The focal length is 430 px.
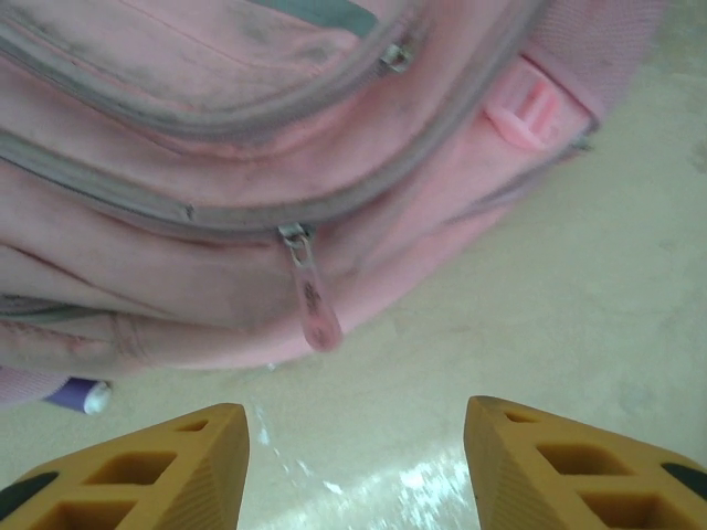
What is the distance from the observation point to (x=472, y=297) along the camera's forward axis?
23.7 cm

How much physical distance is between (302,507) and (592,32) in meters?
0.25

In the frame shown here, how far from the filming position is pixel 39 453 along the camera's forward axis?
20.2cm

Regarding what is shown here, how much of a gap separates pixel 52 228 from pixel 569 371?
0.821 feet

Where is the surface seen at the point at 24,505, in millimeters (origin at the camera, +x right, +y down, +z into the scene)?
(-44, 32, 58)

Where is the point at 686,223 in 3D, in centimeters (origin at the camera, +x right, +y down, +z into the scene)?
(20.3, -2.5, 25.8)

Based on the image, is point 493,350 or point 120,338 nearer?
point 120,338

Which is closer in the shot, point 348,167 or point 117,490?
point 117,490

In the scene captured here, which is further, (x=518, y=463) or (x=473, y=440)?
(x=473, y=440)

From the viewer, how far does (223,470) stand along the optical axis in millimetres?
79

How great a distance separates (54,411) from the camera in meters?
0.20

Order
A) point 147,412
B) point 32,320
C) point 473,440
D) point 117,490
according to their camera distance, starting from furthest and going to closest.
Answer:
point 147,412 → point 32,320 → point 473,440 → point 117,490

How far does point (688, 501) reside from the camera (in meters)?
0.06

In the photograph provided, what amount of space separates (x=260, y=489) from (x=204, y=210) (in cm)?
14.7

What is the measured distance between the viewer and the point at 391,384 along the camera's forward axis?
22.8 centimetres

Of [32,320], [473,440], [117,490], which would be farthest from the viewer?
[32,320]

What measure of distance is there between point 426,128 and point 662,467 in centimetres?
12.6

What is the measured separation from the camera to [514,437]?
0.238 ft

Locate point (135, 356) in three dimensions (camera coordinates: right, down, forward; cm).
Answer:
(-8.1, 3.4, 16.2)

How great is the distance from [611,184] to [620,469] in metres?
0.23

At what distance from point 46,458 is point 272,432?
105mm

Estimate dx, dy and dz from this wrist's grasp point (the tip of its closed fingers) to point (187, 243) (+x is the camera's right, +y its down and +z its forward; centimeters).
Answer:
(-5.8, -4.2, 5.6)

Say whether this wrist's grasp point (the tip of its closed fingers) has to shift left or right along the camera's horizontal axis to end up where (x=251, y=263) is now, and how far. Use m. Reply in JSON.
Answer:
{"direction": "left", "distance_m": 0.037}

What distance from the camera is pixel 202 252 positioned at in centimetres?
15.0

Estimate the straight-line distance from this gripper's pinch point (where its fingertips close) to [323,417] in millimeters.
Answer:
136

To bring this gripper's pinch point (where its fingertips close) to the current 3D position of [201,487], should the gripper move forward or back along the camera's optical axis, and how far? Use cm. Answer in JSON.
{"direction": "back", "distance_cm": 2.4}

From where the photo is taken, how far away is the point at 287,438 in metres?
0.22
